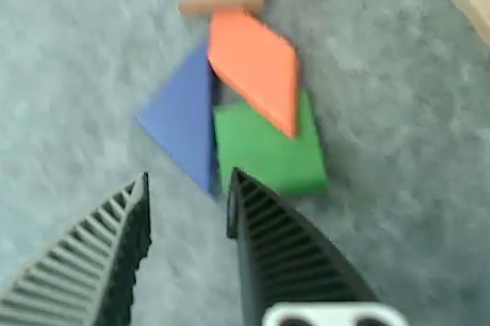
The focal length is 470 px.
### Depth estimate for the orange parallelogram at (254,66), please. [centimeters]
The distance between the lens and the orange parallelogram at (254,66) is 17.1 cm.

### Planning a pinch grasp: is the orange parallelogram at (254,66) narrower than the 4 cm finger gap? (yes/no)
yes

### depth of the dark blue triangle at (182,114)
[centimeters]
Along the camera's viewing axis, the dark blue triangle at (182,114) is 17.8 cm out.

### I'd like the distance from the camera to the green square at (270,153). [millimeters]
In camera coordinates, the green square at (270,153) has a depth of 160 mm.

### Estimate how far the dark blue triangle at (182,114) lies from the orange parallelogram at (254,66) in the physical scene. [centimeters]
The vector from the orange parallelogram at (254,66) to the dark blue triangle at (182,114) has a length of 3.3 cm.

